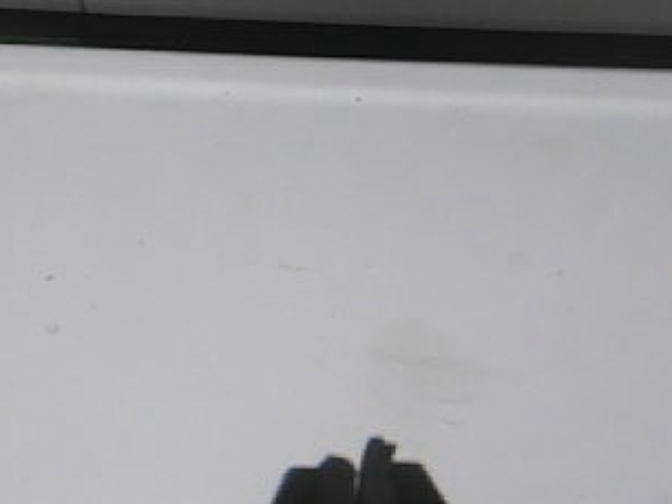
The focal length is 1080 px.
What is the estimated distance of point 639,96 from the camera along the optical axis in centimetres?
42.4

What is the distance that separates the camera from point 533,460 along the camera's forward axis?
0.352 metres

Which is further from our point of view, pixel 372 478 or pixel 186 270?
pixel 186 270

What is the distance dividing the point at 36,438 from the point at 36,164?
0.104 m

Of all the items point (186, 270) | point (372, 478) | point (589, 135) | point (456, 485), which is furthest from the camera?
point (589, 135)

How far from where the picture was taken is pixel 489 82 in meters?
0.424

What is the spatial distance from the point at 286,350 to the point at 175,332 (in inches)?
1.49

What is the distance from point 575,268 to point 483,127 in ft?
0.219

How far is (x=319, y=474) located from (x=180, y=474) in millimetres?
234

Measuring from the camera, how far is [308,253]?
1.257 feet

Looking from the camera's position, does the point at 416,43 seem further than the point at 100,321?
Yes

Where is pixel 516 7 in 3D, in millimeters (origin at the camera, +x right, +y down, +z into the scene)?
(68, -91, 410)

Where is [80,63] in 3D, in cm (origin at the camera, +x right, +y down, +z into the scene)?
(-9.7, -7.2, 41.7)

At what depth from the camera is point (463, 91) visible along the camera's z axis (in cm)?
42.1

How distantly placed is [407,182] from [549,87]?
73 mm

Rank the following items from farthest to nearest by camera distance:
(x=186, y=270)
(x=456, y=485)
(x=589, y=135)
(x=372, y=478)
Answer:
(x=589, y=135) > (x=186, y=270) > (x=456, y=485) > (x=372, y=478)

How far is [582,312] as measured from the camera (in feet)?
1.242

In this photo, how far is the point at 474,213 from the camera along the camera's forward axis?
395mm

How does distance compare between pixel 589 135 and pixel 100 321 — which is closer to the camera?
pixel 100 321

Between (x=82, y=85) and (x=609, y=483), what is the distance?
0.238 metres

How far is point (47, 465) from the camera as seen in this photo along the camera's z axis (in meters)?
0.342

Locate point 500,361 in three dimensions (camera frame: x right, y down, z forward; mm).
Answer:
(56, 37, 368)

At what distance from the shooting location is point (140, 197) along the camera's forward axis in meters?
0.390
